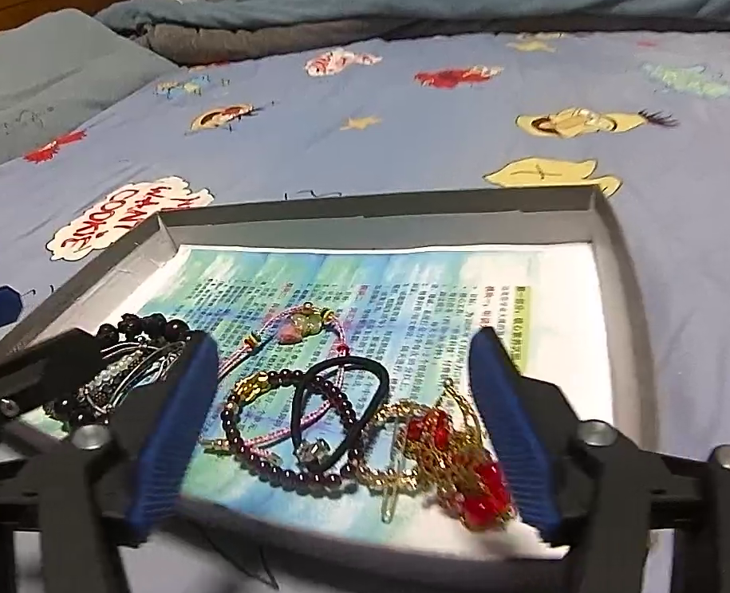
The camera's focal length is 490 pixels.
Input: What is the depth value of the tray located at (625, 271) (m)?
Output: 0.179
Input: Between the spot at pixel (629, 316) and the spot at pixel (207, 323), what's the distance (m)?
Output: 0.209
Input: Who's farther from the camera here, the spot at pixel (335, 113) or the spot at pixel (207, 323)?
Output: spot at pixel (335, 113)
